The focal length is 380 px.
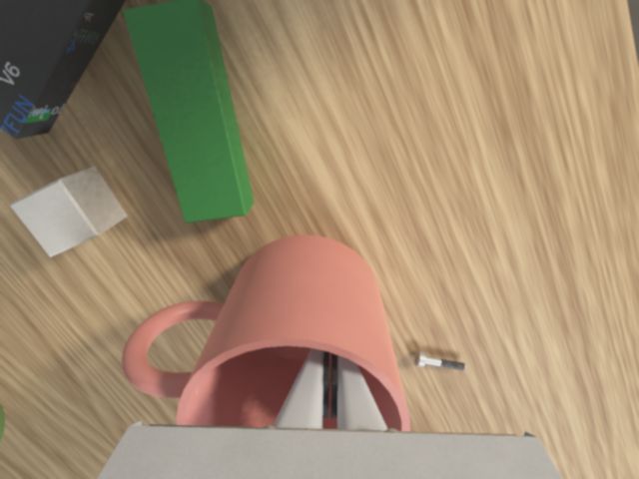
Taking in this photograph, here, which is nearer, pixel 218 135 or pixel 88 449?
pixel 218 135

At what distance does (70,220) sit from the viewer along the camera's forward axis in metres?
0.18

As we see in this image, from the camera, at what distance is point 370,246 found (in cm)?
21.4

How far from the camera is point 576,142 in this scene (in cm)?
18.9

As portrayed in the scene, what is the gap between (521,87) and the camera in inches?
7.09

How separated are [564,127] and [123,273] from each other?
9.83 inches

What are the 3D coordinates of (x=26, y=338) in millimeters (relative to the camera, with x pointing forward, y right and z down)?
(244, -188, 64)

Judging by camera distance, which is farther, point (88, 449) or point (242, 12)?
point (88, 449)

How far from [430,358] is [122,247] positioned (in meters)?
0.19

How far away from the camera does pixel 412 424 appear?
264mm

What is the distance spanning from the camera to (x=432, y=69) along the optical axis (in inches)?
7.01

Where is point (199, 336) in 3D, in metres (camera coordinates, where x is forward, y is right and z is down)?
(0.240, -0.076, 0.061)

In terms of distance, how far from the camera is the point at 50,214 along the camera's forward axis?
17.9 centimetres

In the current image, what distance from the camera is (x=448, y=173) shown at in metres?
0.20

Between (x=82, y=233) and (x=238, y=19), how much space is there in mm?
123

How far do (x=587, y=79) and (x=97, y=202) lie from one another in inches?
9.56

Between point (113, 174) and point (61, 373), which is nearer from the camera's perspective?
point (113, 174)
